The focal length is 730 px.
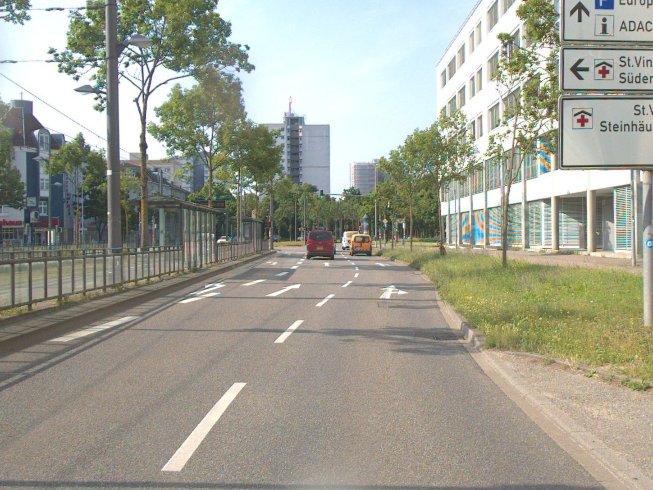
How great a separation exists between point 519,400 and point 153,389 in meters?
3.66

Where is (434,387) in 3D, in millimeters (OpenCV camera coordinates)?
(1155, 1448, 7741)

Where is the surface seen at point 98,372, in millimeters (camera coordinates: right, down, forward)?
(-2589, 1378, 8360)

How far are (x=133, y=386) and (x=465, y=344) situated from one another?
17.2 feet

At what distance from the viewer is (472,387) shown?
7738 mm

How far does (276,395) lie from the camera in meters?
7.20

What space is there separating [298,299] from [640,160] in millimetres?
9506

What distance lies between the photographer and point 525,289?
15114mm

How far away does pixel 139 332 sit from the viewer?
11.6 meters

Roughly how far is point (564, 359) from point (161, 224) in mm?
19770

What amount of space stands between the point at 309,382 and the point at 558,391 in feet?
8.56

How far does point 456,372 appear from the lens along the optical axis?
343 inches

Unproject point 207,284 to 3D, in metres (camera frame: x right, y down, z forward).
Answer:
(-3.66, 1.16, 22.58)

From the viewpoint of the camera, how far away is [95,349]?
10009 millimetres

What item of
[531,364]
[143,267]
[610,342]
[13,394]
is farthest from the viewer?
[143,267]

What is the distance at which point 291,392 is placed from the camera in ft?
24.3

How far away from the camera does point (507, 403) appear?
699 cm

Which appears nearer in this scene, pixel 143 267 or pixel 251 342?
pixel 251 342

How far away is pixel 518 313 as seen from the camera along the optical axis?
473 inches

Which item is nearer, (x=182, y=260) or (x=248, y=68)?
(x=248, y=68)

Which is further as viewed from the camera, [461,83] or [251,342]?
[461,83]

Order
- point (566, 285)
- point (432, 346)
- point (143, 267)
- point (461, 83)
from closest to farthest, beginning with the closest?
point (432, 346) < point (566, 285) < point (143, 267) < point (461, 83)

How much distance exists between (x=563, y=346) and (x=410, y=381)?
2.79 m
